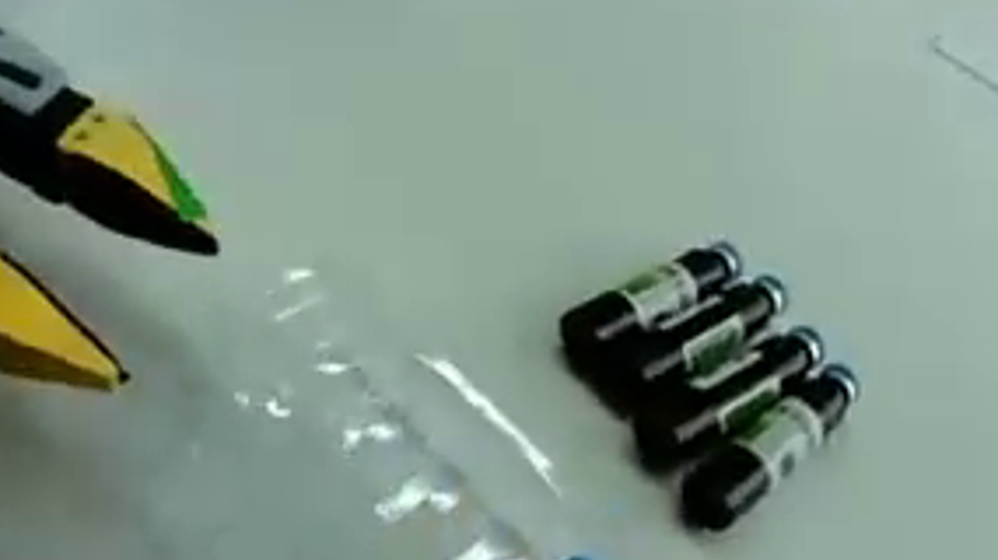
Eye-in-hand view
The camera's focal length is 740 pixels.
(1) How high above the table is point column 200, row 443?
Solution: roughly 0.0 cm
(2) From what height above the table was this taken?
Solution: roughly 17.7 cm
